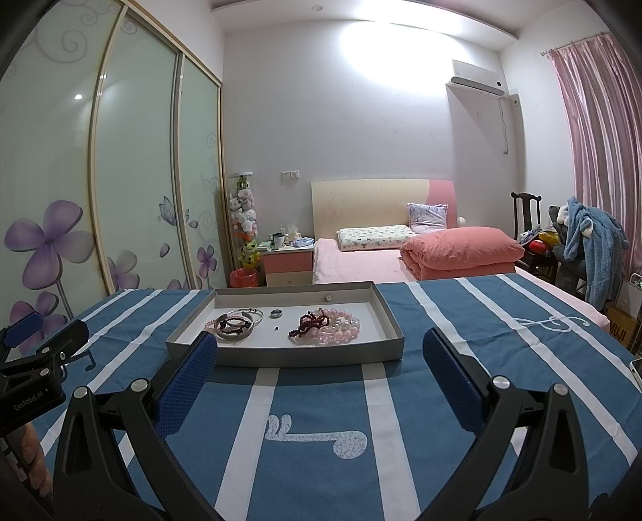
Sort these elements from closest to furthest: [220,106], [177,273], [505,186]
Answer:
[177,273] < [220,106] < [505,186]

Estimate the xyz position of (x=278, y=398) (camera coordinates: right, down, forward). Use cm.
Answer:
(-4.8, 15.6, 24.3)

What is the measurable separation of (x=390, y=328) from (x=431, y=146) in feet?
8.254

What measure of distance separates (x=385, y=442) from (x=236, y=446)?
140 mm

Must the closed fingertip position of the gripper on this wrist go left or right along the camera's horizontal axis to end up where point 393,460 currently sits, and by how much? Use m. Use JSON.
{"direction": "right", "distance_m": 0.062}

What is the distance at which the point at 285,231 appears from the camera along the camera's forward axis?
2451 millimetres

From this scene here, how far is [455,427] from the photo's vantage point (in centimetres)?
17.4

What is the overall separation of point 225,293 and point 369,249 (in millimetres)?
1603

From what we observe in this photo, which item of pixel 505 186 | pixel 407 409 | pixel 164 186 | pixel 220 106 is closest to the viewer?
pixel 407 409

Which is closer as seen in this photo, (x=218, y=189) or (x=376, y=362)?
(x=376, y=362)

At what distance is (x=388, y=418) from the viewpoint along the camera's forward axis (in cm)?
20.5

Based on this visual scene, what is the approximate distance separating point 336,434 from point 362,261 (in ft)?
5.107

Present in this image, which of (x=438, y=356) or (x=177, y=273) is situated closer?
(x=438, y=356)

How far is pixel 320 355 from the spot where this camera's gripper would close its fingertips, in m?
0.178

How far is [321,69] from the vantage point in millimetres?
2020

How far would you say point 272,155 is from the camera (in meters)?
2.272

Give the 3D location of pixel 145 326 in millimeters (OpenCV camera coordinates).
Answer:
(-349, 133, 389)

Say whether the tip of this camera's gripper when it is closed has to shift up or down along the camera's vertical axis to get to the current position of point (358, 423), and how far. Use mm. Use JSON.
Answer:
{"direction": "down", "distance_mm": 125}

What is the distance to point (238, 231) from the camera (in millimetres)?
2274

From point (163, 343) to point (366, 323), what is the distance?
34.7cm

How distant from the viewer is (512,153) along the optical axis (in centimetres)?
218.6

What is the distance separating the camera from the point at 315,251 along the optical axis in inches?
82.94

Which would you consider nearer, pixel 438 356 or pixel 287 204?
pixel 438 356

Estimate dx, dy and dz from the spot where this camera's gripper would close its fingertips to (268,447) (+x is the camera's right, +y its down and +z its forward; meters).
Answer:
(-0.050, 0.139, 0.049)

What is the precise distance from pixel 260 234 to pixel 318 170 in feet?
2.825

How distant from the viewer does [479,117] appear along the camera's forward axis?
82.70 inches

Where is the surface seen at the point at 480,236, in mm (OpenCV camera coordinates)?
(946, -138, 1243)
